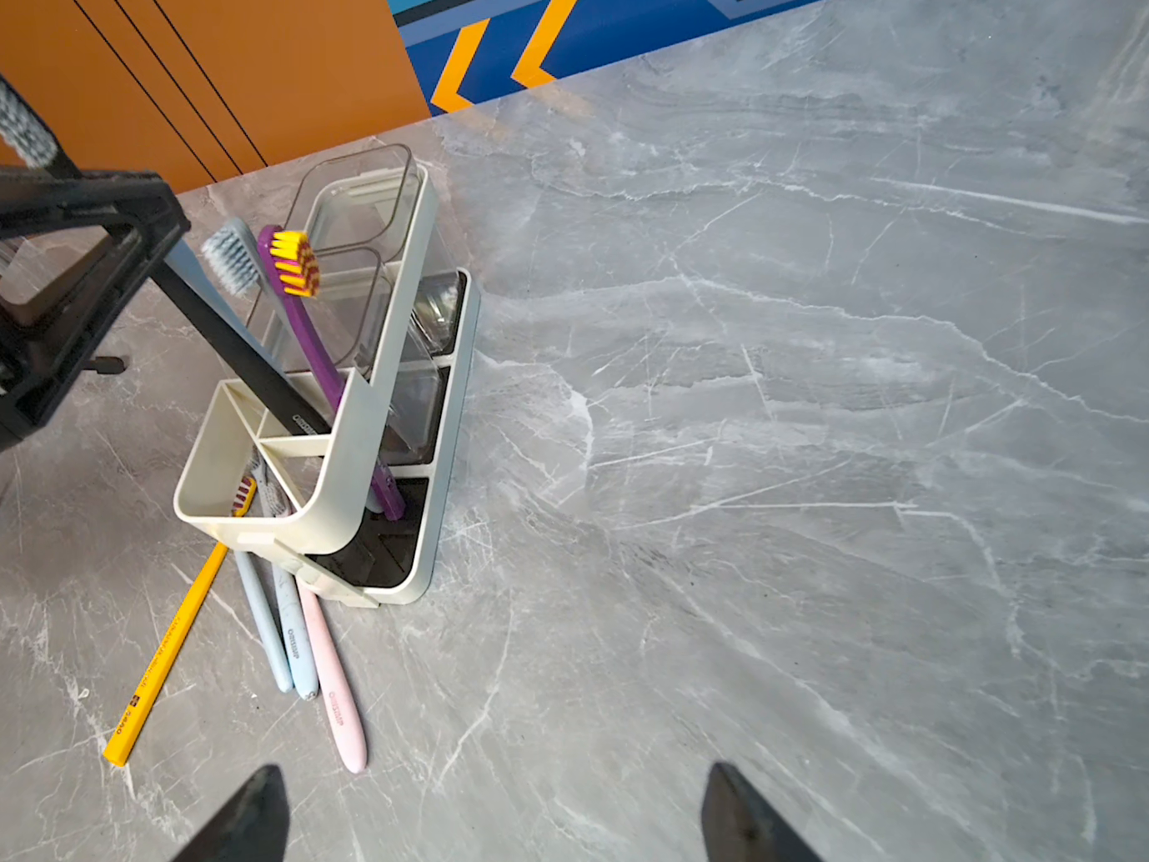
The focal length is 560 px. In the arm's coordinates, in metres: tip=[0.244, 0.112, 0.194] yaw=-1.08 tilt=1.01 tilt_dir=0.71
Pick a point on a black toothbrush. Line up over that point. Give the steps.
Black toothbrush: pixel (230, 343)
Where the gripper would land: (632, 809)
Error right in the picture ≈ -0.122 m
Error up in the picture ≈ 0.148 m
Picture right, in the arm's axes = (cos(yaw), sin(yaw)) = (cos(-1.08), sin(-1.08)) = (0.471, -0.882)
Picture up, in the arm's axes = (-sin(yaw), cos(yaw)) = (0.882, 0.471)
Move = error right × picture right + error up × picture up = -0.122 × (0.471, -0.882) + 0.148 × (0.882, 0.471) = (0.073, 0.177) m
New position = tip + move = (0.244, 0.112) + (0.073, 0.177) = (0.317, 0.289) m
Length of the move = √(0.073² + 0.177²) = 0.191 m
Lined up already (within 0.02 m)? 0.191 ≥ 0.02, so no
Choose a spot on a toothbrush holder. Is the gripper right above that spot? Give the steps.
Toothbrush holder: pixel (358, 438)
Where the gripper would land: (632, 809)
Error right in the picture ≈ -0.095 m
Error up in the picture ≈ 0.135 m
Picture right, in the arm's axes = (cos(yaw), sin(yaw)) = (cos(-1.08), sin(-1.08)) = (0.471, -0.882)
Picture up, in the arm's axes = (-sin(yaw), cos(yaw)) = (0.882, 0.471)
Move = error right × picture right + error up × picture up = -0.095 × (0.471, -0.882) + 0.135 × (0.882, 0.471) = (0.074, 0.147) m
New position = tip + move = (0.244, 0.112) + (0.074, 0.147) = (0.318, 0.259) m
Length of the move = √(0.074² + 0.147²) = 0.165 m
Lined up (within 0.02 m)? 0.165 ≥ 0.02, so no
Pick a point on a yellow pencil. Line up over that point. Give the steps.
Yellow pencil: pixel (173, 645)
Where the gripper would land: (632, 809)
Error right in the picture ≈ -0.277 m
Error up in the picture ≈ 0.082 m
Picture right, in the arm's axes = (cos(yaw), sin(yaw)) = (cos(-1.08), sin(-1.08)) = (0.471, -0.882)
Picture up, in the arm's axes = (-sin(yaw), cos(yaw)) = (0.882, 0.471)
Move = error right × picture right + error up × picture up = -0.277 × (0.471, -0.882) + 0.082 × (0.882, 0.471) = (-0.058, 0.283) m
New position = tip + move = (0.244, 0.112) + (-0.058, 0.283) = (0.186, 0.395) m
Length of the move = √((-0.058)² + 0.283²) = 0.289 m
Lined up already (within 0.02 m)? 0.289 ≥ 0.02, so no
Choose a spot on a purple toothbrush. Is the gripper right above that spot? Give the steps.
Purple toothbrush: pixel (300, 315)
Where the gripper would land: (632, 809)
Error right in the picture ≈ -0.089 m
Error up in the picture ≈ 0.150 m
Picture right, in the arm's axes = (cos(yaw), sin(yaw)) = (cos(-1.08), sin(-1.08)) = (0.471, -0.882)
Picture up, in the arm's axes = (-sin(yaw), cos(yaw)) = (0.882, 0.471)
Move = error right × picture right + error up × picture up = -0.089 × (0.471, -0.882) + 0.150 × (0.882, 0.471) = (0.090, 0.149) m
New position = tip + move = (0.244, 0.112) + (0.090, 0.149) = (0.334, 0.261) m
Length of the move = √(0.090² + 0.149²) = 0.174 m
Lined up (within 0.02 m)? 0.174 ≥ 0.02, so no
